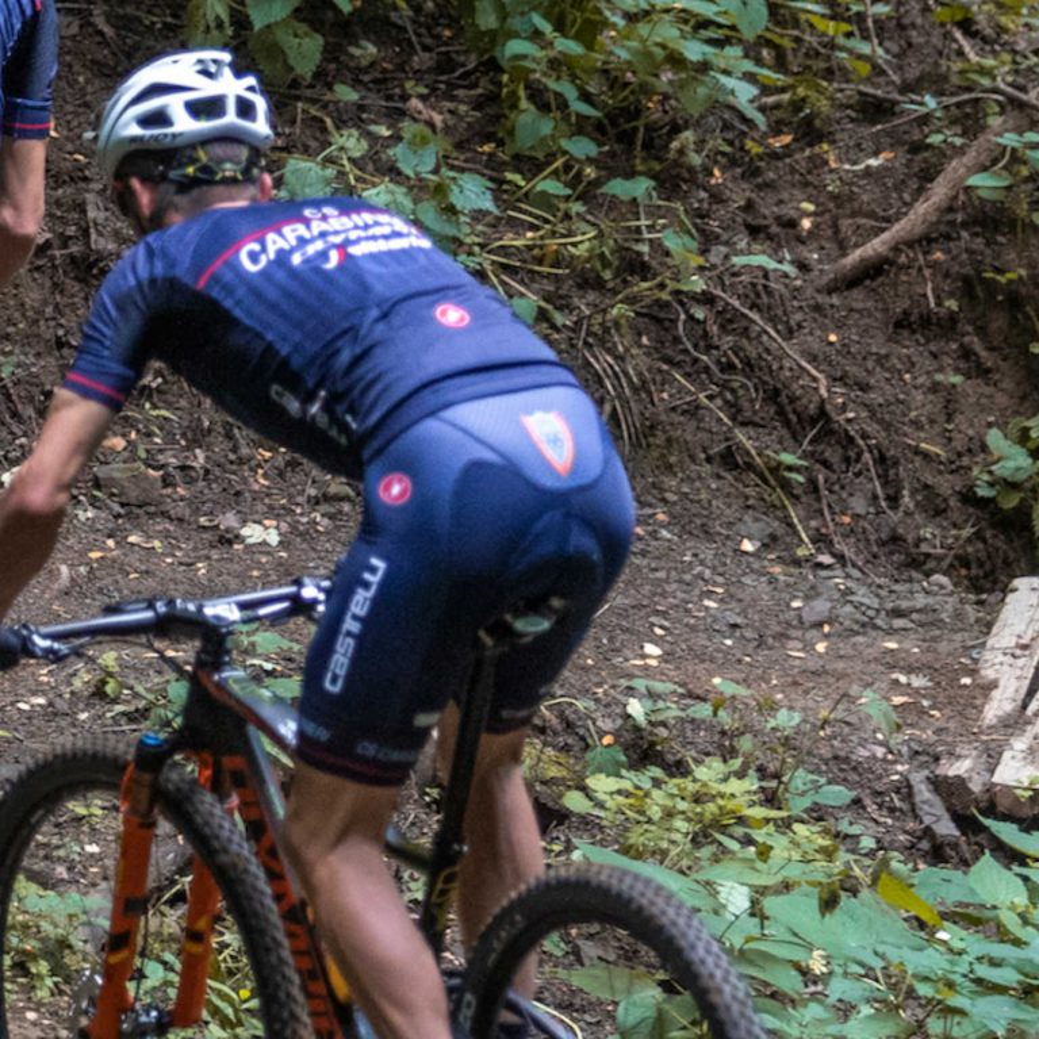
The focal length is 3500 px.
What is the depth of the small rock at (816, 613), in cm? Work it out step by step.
Edges: (800, 612), (832, 611)
Actual size ≈ 11.3 cm
Size in the image = √((832 - 800)² + (612 - 611)²) = 32 px
Depth = focal length · actual size / size in the image = 3500 · 11.3 / 32 = 1235.9 cm
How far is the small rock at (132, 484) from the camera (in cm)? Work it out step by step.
Edges: (97, 484), (162, 484)
Actual size ≈ 22.9 cm
Size in the image = 162 - 97 = 65 px
Depth = focal length · actual size / size in the image = 3500 · 22.9 / 65 = 1233.1 cm
